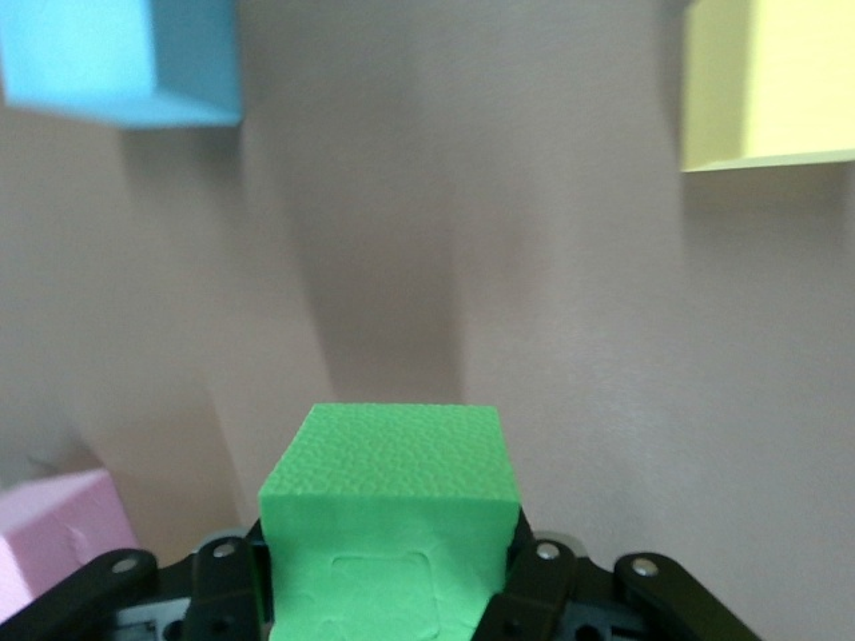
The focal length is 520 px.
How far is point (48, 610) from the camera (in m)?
0.09
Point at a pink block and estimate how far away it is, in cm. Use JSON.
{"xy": [60, 521], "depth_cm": 25.4}
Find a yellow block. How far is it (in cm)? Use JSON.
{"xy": [770, 63], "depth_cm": 14.5}
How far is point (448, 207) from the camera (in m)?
0.23
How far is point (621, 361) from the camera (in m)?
0.23
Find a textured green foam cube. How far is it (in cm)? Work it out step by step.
Position in the image: (390, 501)
Edges: (262, 522), (515, 522)
Size in pixels = 515 - 262 = 253 px
Real size ≈ 5.7 cm
Distance from the camera = focal length * real size / size in pixels = 520 * 5.7 / 253 = 11.7 cm
